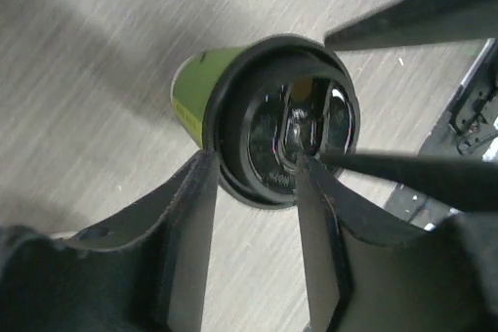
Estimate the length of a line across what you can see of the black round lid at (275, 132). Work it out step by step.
True size ≈ 7.0 cm
Opposite edges: (234, 174), (339, 70)
Size in pixels = √((339 - 234)² + (174 - 70)²) = 148 px
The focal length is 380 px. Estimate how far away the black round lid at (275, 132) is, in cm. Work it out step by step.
Depth = focal length · true size / size in pixels = 380 · 7.0 / 148 = 18.0 cm
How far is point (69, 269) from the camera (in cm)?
4.1
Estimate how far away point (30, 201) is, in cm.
24.3
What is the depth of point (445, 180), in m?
0.11
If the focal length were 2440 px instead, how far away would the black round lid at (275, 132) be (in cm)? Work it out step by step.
Depth = focal length · true size / size in pixels = 2440 · 7.0 / 148 = 115.4 cm
